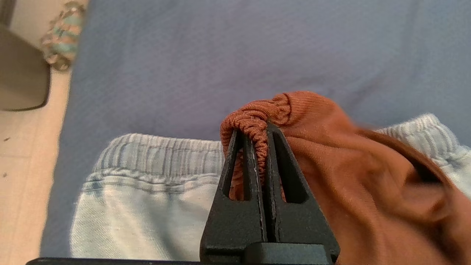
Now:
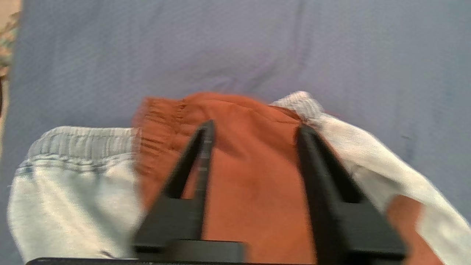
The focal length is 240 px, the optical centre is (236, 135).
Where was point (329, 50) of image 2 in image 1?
[450, 63]
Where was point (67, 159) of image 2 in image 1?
[139, 175]
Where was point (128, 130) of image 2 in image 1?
[208, 143]
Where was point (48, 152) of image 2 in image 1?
[119, 166]
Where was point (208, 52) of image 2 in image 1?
[301, 55]
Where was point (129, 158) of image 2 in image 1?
[210, 181]
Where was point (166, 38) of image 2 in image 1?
[253, 36]
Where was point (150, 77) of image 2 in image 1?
[231, 81]
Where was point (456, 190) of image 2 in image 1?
out of view
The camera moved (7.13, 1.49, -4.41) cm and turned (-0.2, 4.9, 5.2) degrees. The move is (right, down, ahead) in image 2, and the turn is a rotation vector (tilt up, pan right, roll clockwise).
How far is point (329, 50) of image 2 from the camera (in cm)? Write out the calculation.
Match in image 1: (450, 63)
Lens distortion: small
Corrected for the turn = (450, 63) rotated by (0.2, -4.9, -5.2) degrees = (409, 50)
Parallax in x = 409 - 329 = 80 px
Pixels from centre = 409 - 236 = 173 px
Depth = (focal length * move right - pixels from centre * move ahead) / parallax = (240 * 7.13 - 173 * (-4.41)) / 80 = (1711.2 - (-762.93)) / 80 = 2474.13 / 80 = 30.9 cm
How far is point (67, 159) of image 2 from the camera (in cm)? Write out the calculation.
Match in image 1: (139, 175)
Lens distortion: small
Corrected for the turn = (139, 175) rotated by (0.2, -4.9, -5.2) degrees = (119, 186)
Parallax in x = 119 - 67 = 52 px
Pixels from centre = 119 - 236 = -117 px
Depth = (focal length * move right - pixels from centre * move ahead) / parallax = (240 * 7.13 - (-117) * (-4.41)) / 52 = (1711.2 - 515.97) / 52 = 1195.23 / 52 = 23.0 cm
